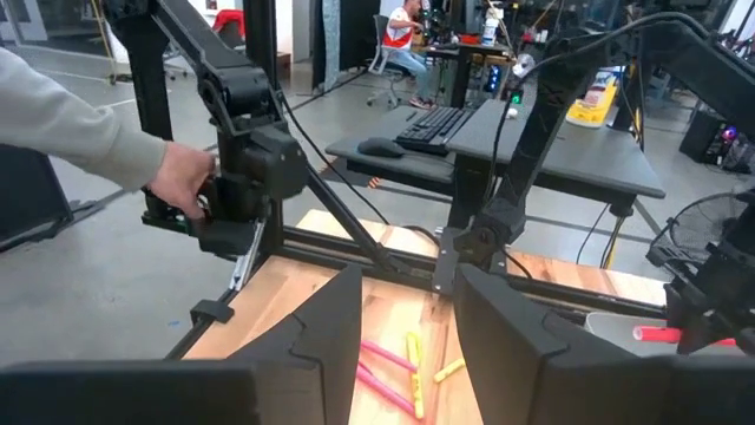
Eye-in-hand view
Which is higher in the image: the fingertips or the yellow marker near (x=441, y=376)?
The fingertips
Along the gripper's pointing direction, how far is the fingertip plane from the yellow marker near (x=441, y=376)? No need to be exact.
30 centimeters
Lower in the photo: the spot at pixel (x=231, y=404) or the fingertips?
The spot at pixel (x=231, y=404)
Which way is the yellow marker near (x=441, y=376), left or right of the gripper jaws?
Right
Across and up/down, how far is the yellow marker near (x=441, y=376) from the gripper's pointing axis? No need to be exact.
Right by 8 centimeters, down by 32 centimeters
